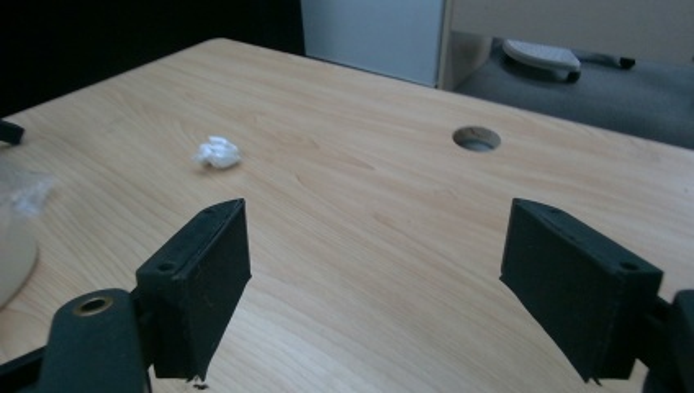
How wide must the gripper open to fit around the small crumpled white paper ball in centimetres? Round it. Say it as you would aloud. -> Four centimetres.
